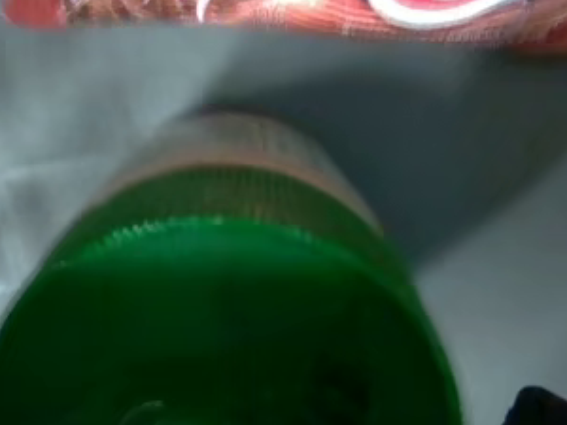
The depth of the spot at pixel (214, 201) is 0.078 meters.
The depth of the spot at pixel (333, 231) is 0.079 meters.
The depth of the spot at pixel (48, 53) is 0.142 meters.
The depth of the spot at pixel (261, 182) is 0.087 meters.
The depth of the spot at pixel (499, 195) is 0.158 meters.
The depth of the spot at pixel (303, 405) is 0.086 meters.
